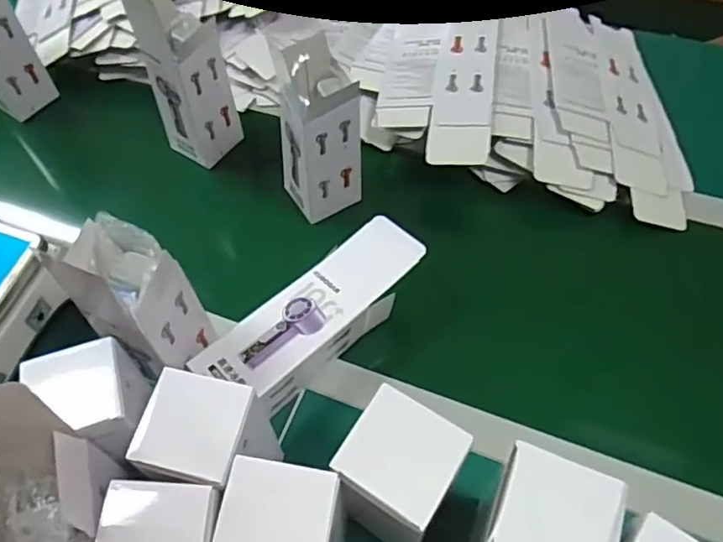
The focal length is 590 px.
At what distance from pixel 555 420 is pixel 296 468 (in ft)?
1.52

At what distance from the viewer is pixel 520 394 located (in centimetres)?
76.8

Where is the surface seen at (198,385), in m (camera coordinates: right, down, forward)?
(-0.117, 0.083, 0.419)

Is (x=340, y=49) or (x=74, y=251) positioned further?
(x=340, y=49)

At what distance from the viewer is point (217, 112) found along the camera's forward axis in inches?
28.12

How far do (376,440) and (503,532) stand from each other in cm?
9.4

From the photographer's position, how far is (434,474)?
39.1 centimetres

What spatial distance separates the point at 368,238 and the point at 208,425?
268 millimetres

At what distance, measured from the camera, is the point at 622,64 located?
2.612 ft

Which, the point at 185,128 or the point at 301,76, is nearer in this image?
the point at 301,76

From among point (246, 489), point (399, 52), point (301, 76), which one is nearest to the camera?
point (246, 489)

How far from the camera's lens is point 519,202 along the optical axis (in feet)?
2.42

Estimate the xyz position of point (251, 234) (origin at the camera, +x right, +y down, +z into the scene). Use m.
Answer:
(-0.186, -0.062, 0.991)

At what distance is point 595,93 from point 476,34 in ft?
0.54

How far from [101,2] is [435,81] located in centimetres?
50.7

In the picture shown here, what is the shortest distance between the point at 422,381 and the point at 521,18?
1.617 feet

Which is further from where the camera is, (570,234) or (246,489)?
(570,234)

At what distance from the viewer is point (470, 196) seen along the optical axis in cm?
74.7

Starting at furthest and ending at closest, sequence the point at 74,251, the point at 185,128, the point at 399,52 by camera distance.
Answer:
the point at 399,52 → the point at 185,128 → the point at 74,251

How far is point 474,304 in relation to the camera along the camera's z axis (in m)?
0.77

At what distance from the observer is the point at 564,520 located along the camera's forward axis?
37.4 centimetres

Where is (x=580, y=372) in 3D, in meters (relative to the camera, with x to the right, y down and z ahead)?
(0.267, 0.125, 0.748)

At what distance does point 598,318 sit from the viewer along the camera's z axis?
0.73 m
